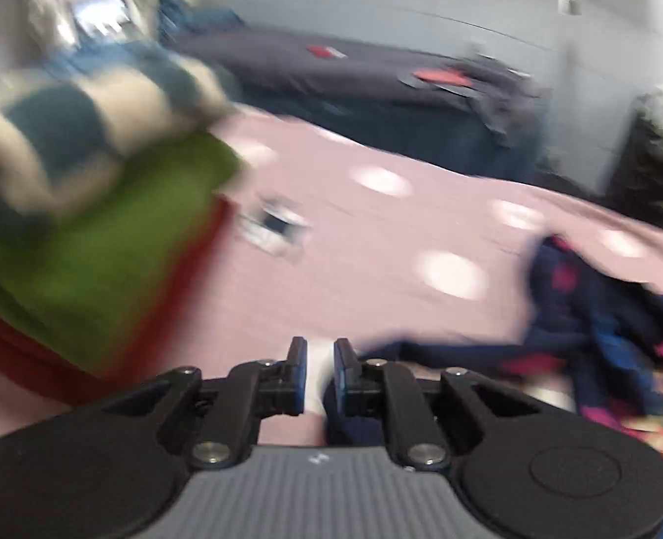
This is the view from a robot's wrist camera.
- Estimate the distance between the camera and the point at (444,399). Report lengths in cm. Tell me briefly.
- Estimated at 8.8 cm.
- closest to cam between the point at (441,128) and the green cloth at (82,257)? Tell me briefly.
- The green cloth at (82,257), I think.
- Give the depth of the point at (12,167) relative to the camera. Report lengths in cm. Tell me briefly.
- Its depth is about 9.4 cm.
